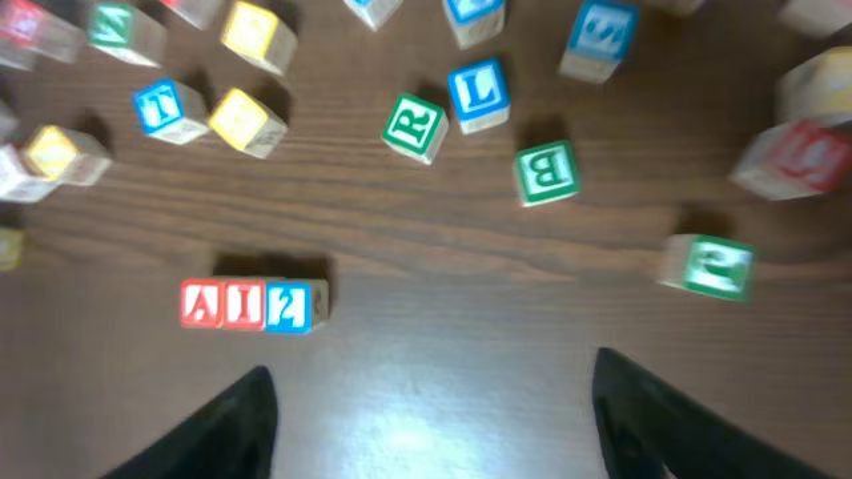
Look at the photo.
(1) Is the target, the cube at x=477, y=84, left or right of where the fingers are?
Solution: Right
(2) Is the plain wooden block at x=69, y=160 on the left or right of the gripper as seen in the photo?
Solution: Left
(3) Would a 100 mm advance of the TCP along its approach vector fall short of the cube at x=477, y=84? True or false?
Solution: True
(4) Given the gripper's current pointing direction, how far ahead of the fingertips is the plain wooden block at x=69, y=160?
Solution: 21.8 cm
